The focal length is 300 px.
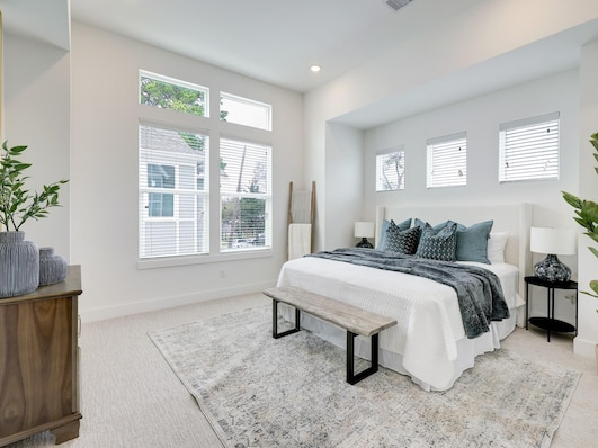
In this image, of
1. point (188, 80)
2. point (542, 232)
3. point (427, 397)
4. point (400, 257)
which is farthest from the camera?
point (188, 80)

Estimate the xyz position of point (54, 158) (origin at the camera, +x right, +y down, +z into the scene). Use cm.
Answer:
(-234, -64, 299)

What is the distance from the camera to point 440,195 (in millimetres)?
4097

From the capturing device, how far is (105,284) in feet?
11.7

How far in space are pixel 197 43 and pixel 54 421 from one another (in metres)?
3.83

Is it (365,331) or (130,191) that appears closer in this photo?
(365,331)

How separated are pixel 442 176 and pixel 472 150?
52 cm

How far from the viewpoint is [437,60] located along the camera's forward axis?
314 cm

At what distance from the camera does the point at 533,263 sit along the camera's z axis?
3172 mm

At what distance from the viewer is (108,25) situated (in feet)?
11.1

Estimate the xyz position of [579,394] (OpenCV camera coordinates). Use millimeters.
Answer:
(1892, 1147, 1893)

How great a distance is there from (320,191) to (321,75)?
176cm

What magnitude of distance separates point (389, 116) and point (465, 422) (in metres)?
3.98

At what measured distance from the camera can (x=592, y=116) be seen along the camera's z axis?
2338 millimetres

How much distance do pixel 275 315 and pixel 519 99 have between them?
3680 mm

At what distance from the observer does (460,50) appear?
2931 mm

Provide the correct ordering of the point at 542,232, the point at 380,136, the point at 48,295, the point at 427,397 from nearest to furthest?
the point at 48,295 → the point at 427,397 → the point at 542,232 → the point at 380,136

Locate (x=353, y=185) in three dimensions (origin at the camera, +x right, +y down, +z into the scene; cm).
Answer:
(96, -68, 511)

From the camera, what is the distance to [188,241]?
416cm

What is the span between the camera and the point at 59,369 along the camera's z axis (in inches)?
63.1

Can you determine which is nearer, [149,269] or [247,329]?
[247,329]

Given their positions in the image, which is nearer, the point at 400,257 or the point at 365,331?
the point at 365,331

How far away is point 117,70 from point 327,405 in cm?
411
